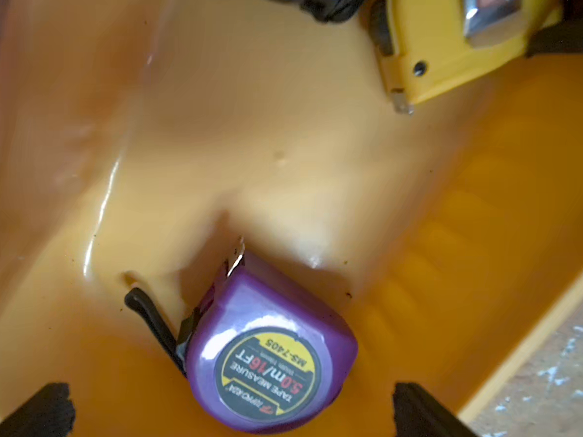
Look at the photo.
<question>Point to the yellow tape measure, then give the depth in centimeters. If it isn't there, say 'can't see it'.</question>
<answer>(464, 13), 12.6cm</answer>
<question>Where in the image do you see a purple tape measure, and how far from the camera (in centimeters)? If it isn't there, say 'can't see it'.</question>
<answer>(264, 365), 14.4cm</answer>
